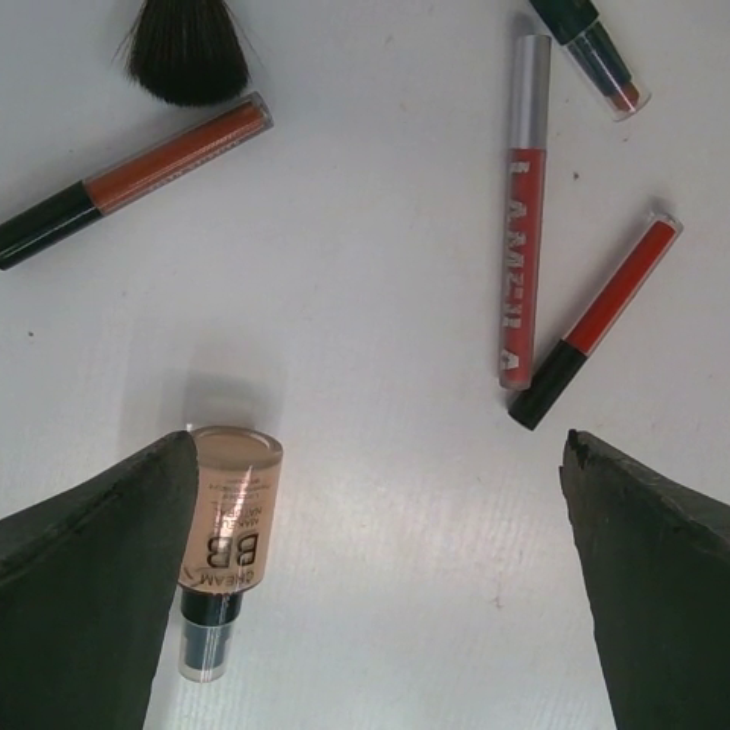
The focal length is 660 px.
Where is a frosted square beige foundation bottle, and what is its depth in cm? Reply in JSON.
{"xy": [241, 455], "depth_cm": 23.0}
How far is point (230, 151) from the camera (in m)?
0.230
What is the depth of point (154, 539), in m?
0.120
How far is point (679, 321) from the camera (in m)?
0.287
